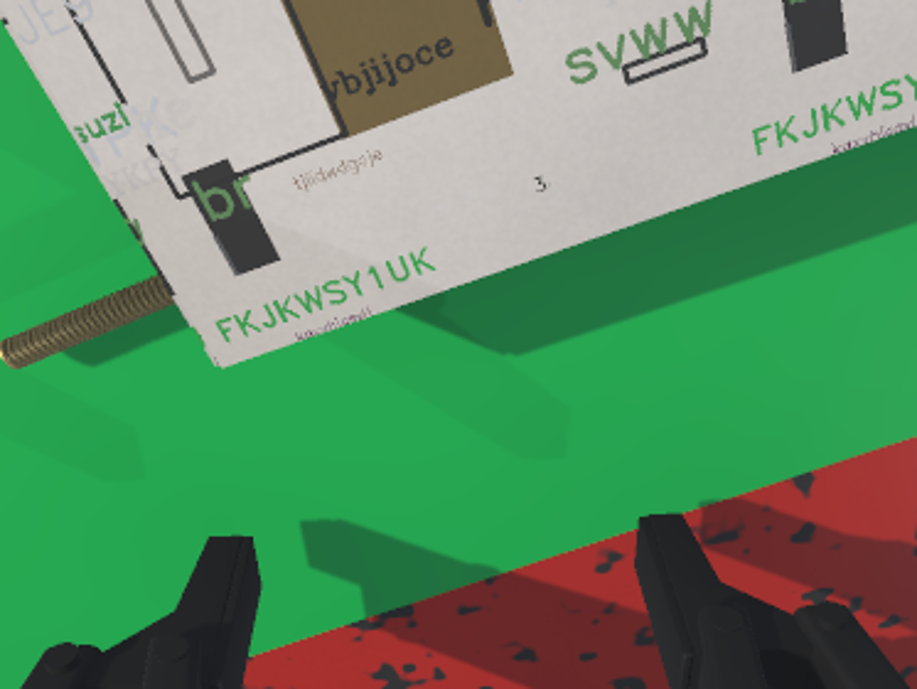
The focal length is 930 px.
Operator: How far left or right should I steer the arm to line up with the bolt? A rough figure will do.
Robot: Just about 0.05 m to the left.
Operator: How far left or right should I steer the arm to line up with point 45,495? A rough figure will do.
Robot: Just about 0.07 m to the left.
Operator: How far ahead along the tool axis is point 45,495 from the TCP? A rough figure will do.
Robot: Approx. 0.01 m.
